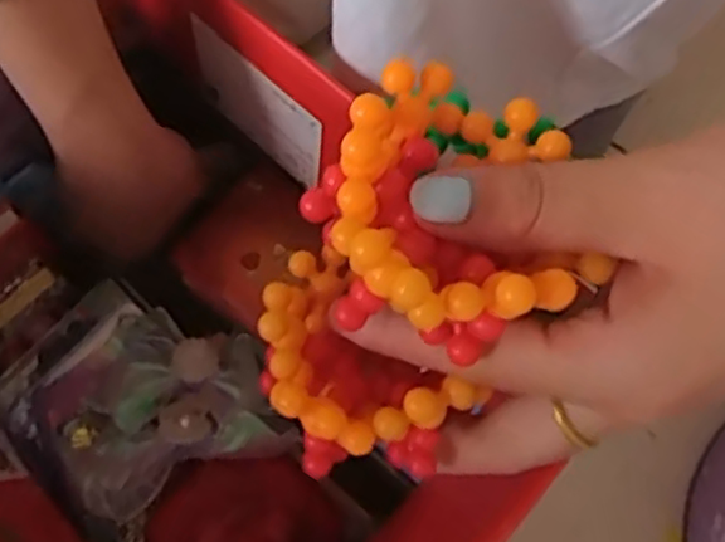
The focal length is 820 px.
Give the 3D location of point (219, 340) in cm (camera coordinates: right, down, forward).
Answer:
(-6.7, 3.2, 38.2)

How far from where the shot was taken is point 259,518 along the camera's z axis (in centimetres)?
32.6

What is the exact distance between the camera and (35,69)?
0.844ft

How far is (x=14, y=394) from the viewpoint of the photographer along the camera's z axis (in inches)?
14.85

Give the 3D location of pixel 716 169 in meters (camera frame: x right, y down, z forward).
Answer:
(0.071, -0.021, 0.168)

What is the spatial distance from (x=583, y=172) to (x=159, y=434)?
0.223 meters

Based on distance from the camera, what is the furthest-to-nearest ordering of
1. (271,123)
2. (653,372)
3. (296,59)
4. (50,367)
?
(50,367) > (271,123) > (296,59) > (653,372)

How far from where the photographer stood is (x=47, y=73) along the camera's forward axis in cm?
25.9

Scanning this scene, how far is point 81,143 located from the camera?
28.6cm

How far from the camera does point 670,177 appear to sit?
0.170m

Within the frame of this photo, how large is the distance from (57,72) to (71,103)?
1.3 cm

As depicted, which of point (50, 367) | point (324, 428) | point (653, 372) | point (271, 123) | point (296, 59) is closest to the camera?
point (653, 372)

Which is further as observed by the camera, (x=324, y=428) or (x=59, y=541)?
(x=59, y=541)

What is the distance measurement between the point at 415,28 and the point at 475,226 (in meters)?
0.110

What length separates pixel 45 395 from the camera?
1.216ft

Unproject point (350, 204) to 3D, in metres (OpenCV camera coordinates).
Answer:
(-0.003, -0.014, 0.169)

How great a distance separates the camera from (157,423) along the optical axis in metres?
0.341

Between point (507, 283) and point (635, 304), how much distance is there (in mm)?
32

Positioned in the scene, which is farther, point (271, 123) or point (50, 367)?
point (50, 367)

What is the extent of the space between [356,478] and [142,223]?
6.35 inches

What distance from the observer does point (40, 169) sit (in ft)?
1.201

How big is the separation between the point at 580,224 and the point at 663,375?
0.035 m
